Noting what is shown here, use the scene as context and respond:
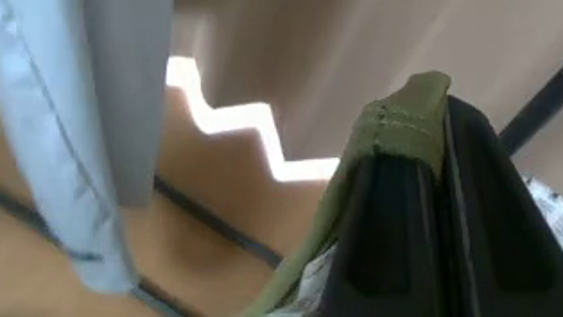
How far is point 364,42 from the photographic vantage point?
75.6cm

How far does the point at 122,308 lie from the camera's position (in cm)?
82.5

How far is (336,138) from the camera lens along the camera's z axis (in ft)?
3.066

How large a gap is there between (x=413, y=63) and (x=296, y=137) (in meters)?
0.281

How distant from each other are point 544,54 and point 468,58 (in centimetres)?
9.3

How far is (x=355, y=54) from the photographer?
0.781 meters

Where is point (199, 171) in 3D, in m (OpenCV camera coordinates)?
(-0.116, 0.019, 0.907)

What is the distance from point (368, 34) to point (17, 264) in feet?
1.780

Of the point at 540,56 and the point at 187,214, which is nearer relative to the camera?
the point at 540,56

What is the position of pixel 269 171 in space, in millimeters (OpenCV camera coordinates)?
(-13, 20, 935)

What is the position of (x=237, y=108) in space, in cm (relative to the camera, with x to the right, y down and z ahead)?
(-6.5, -8.1, 95.9)

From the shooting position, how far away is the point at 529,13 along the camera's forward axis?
2.011ft

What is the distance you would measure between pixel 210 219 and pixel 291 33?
0.292 meters

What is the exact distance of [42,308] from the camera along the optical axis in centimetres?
80.2

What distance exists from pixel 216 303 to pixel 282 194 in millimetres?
192

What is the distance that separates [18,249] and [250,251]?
11.70 inches

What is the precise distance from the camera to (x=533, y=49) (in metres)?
0.643

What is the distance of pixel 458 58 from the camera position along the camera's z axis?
70.0 cm

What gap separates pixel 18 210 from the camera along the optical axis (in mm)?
845
